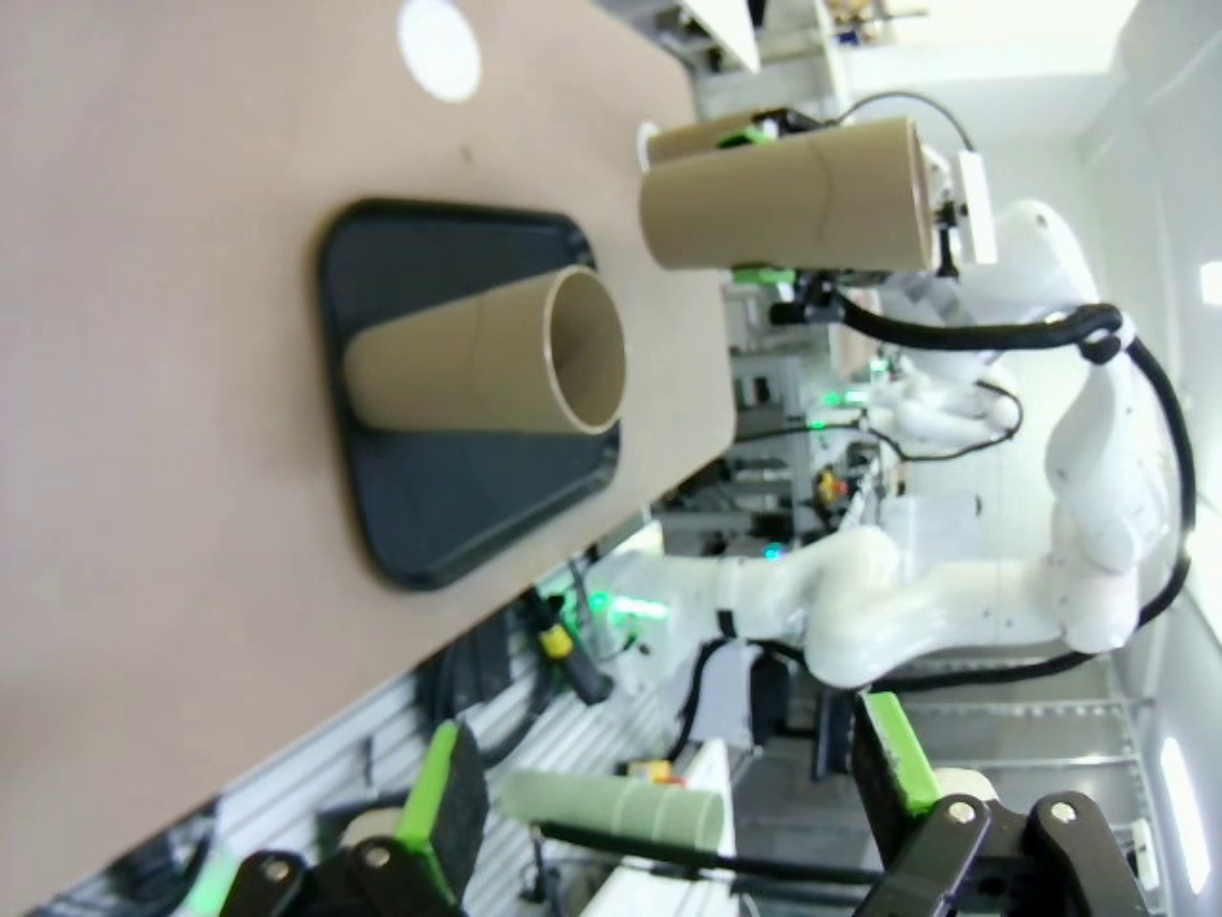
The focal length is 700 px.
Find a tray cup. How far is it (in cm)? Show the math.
Position in the image: (478, 354)
Endpoints: (484, 293), (484, 430)
Size in pixels = 430 - 293 = 137 px
Actual size: about 7.2 cm
Distance = focal length * actual size / size in pixels = 700 * 7.2 / 137 = 36.8 cm
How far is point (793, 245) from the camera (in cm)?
37.1
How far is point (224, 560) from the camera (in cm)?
32.7
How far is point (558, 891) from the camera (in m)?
0.758
